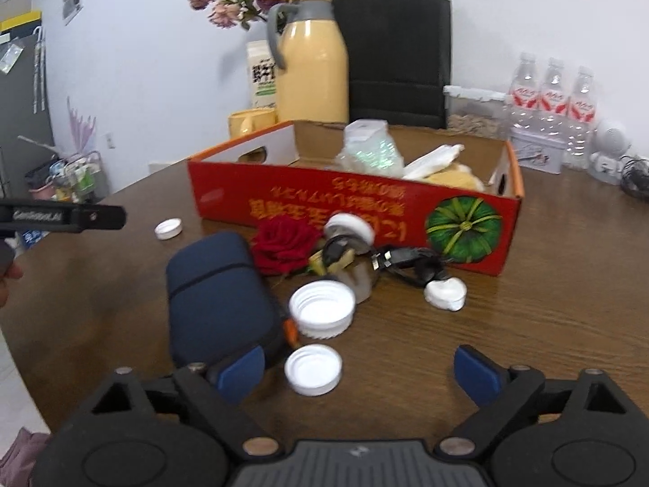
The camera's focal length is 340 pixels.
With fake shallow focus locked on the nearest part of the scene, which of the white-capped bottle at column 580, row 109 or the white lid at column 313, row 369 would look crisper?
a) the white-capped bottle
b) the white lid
b) the white lid
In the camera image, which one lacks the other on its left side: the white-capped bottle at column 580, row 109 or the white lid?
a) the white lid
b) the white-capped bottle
a) the white lid
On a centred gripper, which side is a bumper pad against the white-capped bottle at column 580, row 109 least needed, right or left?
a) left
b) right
a) left
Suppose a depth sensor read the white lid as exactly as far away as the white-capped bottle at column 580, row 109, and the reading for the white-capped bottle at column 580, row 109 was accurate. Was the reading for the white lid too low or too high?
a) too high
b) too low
a) too high
